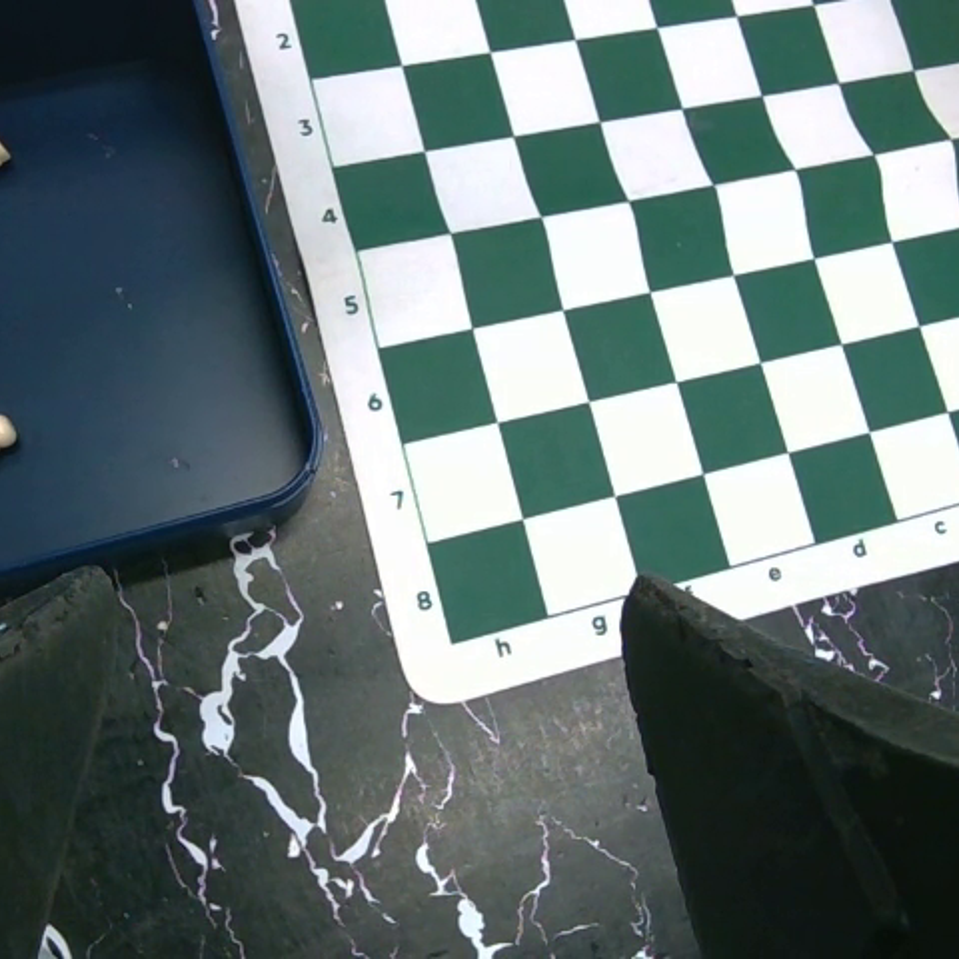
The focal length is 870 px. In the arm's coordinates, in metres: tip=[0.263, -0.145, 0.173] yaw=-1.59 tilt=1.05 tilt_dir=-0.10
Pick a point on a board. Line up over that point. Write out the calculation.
Board: at (728, 350)
Where the gripper would land: (310, 614)
Offset right in the picture: about 0.161 m
Offset up in the picture: about 0.104 m
Picture right, in the arm's axes = (cos(yaw), sin(yaw)) = (cos(-1.59), sin(-1.59)) = (-0.019, -1.000)
Picture up, in the arm's axes = (-sin(yaw), cos(yaw)) = (1.000, -0.019)
Move = offset right * picture right + offset up * picture up = 0.161 * (-0.019, -1.000) + 0.104 * (1.000, -0.019) = (0.101, -0.163) m
Target = tip + move = (0.263, -0.145) + (0.101, -0.163) = (0.364, -0.308) m
Length of the move = sqrt(0.101^2 + (-0.163)^2) = 0.192 m
Lined up before the move (within 0.02 m)? 0.192 >= 0.02, so no
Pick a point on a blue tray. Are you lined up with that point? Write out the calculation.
Blue tray: at (80, 278)
Where the gripper would land: (310, 614)
Offset right in the picture: about -0.085 m
Offset up in the picture: about 0.120 m
Picture right, in the arm's axes = (cos(yaw), sin(yaw)) = (cos(-1.59), sin(-1.59)) = (-0.019, -1.000)
Picture up, in the arm's axes = (-sin(yaw), cos(yaw)) = (1.000, -0.019)
Move = offset right * picture right + offset up * picture up = -0.085 * (-0.019, -1.000) + 0.120 * (1.000, -0.019) = (0.122, 0.083) m
Target = tip + move = (0.263, -0.145) + (0.122, 0.083) = (0.385, -0.062) m
Length of the move = sqrt(0.122^2 + 0.083^2) = 0.148 m
Lined up (within 0.02 m)? 0.148 >= 0.02, so no
